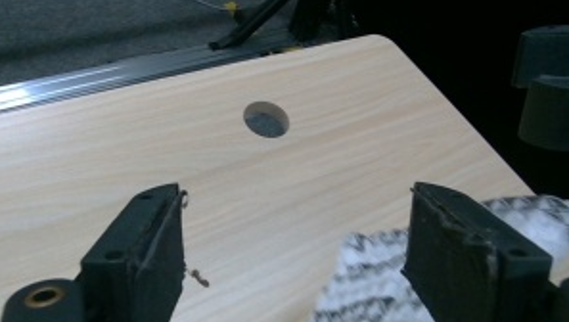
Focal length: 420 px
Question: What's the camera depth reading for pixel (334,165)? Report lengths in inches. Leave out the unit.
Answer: 16.6

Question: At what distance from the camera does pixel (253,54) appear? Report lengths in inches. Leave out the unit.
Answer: 55.3

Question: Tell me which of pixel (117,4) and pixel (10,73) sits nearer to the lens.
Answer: pixel (10,73)

